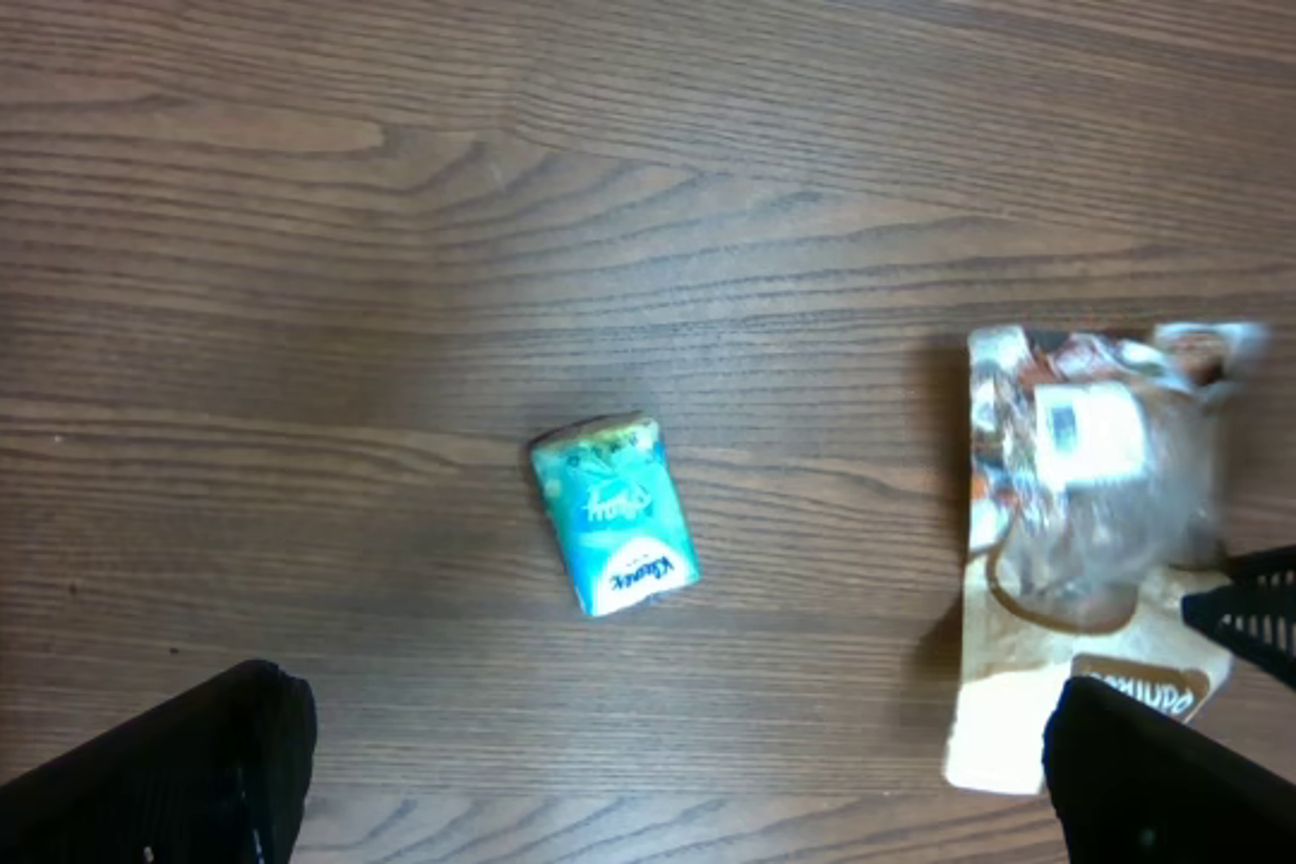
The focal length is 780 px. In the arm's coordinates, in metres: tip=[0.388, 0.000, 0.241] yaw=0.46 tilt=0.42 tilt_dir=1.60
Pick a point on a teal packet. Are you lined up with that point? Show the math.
Teal packet: at (603, 471)
Where the gripper would land: (567, 479)
Offset right in the image: about 0.014 m
Offset up in the image: about 0.003 m
Image right, in the arm's axes = (cos(yaw), sin(yaw)) = (cos(0.46), sin(0.46)) = (0.896, 0.444)
Image up, in the arm's axes = (-sin(yaw), cos(yaw)) = (-0.444, 0.896)
Move = offset right * image right + offset up * image up = 0.014 * (0.896, 0.444) + 0.003 * (-0.444, 0.896) = (0.011, 0.009) m
Goal = tip + move = (0.388, 0.000) + (0.011, 0.009) = (0.399, 0.009) m
Distance to move = sqrt(0.011^2 + 0.009^2) = 0.014 m
Lined up (within 0.02 m)? 0.014 < 0.02, so yes
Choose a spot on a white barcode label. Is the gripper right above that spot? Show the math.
White barcode label: at (1093, 445)
Where the gripper would land: (567, 479)
Offset right in the image: about 0.230 m
Offset up in the image: about 0.014 m
Image right, in the arm's axes = (cos(yaw), sin(yaw)) = (cos(0.46), sin(0.46)) = (0.896, 0.444)
Image up, in the arm's axes = (-sin(yaw), cos(yaw)) = (-0.444, 0.896)
Move = offset right * image right + offset up * image up = 0.230 * (0.896, 0.444) + 0.014 * (-0.444, 0.896) = (0.200, 0.115) m
Goal = tip + move = (0.388, 0.000) + (0.200, 0.115) = (0.588, 0.115) m
Distance to move = sqrt(0.200^2 + 0.115^2) = 0.231 m
Lined up (within 0.02 m)? 0.231 >= 0.02, so no
